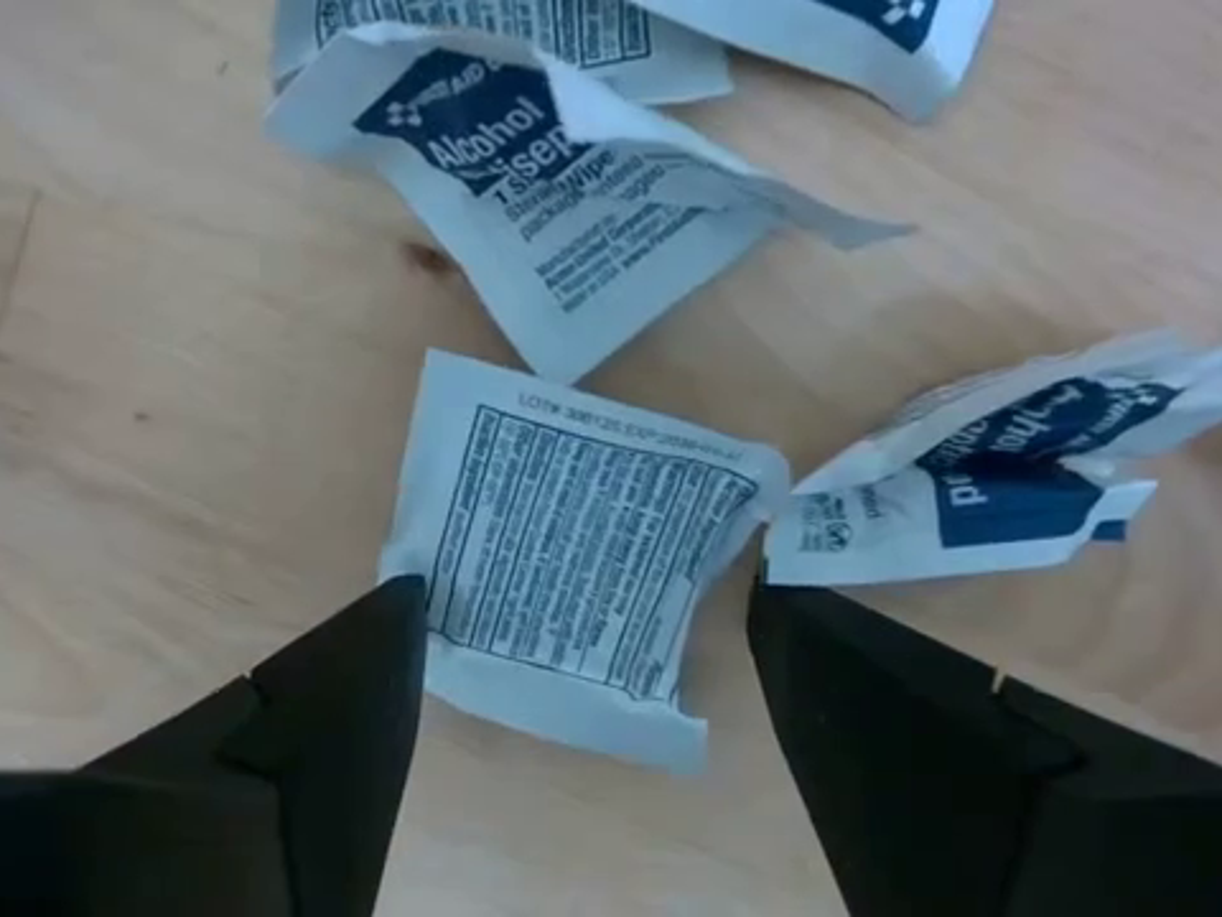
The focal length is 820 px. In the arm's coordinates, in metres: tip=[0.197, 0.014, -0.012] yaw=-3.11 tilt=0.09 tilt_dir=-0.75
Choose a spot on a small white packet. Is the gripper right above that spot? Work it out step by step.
Small white packet: pixel (660, 62)
Where the gripper would land: (584, 603)
Gap right in the picture ≈ 0.006 m
Gap up in the picture ≈ 0.065 m
Picture right, in the arm's axes = (cos(yaw), sin(yaw)) = (cos(-3.11), sin(-3.11)) = (-1.000, -0.032)
Picture up, in the arm's axes = (-sin(yaw), cos(yaw)) = (0.032, -1.000)
Move = gap right × picture right + gap up × picture up = 0.006 × (-1.000, -0.032) + 0.065 × (0.032, -1.000) = (-0.004, -0.065) m
Target = tip + move = (0.197, 0.014) + (-0.004, -0.065) = (0.193, -0.051) m
Length of the move = √((-0.004)² + (-0.065)²) = 0.065 m
Lined up (within 0.02 m)? 0.065 ≥ 0.02, so no
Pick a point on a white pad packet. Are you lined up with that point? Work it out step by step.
White pad packet: pixel (976, 492)
Where the gripper would land: (584, 603)
Gap right in the picture ≈ 0.045 m
Gap up in the picture ≈ 0.019 m
Picture right, in the arm's axes = (cos(yaw), sin(yaw)) = (cos(-3.11), sin(-3.11)) = (-1.000, -0.032)
Picture up, in the arm's axes = (-sin(yaw), cos(yaw)) = (0.032, -1.000)
Move = gap right × picture right + gap up × picture up = 0.045 × (-1.000, -0.032) + 0.019 × (0.032, -1.000) = (-0.044, -0.020) m
Target = tip + move = (0.197, 0.014) + (-0.044, -0.020) = (0.153, -0.006) m
Length of the move = √((-0.044)² + (-0.020)²) = 0.048 m
Lined up (within 0.02 m)? 0.048 ≥ 0.02, so no
